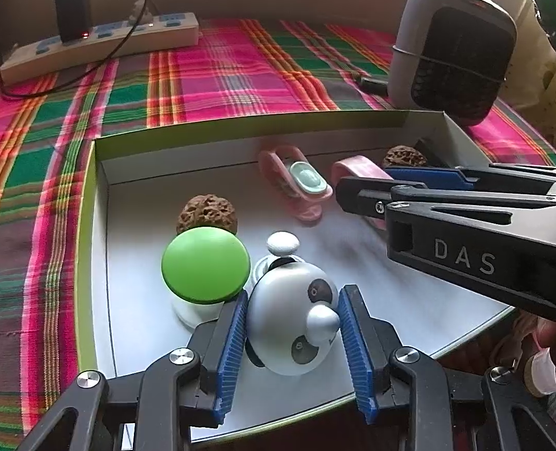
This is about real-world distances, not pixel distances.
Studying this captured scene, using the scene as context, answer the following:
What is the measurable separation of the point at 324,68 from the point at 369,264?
0.779 feet

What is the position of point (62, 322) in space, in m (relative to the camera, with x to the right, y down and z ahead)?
(-0.100, 0.046, 0.119)

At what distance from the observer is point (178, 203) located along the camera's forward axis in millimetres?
169

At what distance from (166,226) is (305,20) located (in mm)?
454

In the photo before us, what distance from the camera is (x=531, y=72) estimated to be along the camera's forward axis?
0.510m

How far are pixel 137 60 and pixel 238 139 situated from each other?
21.0cm

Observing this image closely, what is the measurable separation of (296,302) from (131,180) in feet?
0.398

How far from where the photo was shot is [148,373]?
7.1 cm

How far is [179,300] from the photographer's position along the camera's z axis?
132 mm

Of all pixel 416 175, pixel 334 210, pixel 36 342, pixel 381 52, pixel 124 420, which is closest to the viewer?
pixel 124 420

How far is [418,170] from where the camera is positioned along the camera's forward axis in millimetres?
159

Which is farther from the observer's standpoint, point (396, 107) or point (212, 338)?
point (396, 107)

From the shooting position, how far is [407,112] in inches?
8.03

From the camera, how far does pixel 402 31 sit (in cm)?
22.0

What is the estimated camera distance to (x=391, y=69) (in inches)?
9.85

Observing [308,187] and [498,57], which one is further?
[498,57]

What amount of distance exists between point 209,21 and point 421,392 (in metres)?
0.490

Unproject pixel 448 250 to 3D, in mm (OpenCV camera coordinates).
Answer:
(46, 7, 77)

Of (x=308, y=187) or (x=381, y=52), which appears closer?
(x=308, y=187)

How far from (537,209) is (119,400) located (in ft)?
0.431

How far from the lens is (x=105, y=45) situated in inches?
10.86

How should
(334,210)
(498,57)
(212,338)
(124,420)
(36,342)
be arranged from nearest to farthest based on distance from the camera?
(124,420)
(212,338)
(36,342)
(334,210)
(498,57)

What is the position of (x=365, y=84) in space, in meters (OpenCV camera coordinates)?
(0.087, -0.141, 0.288)
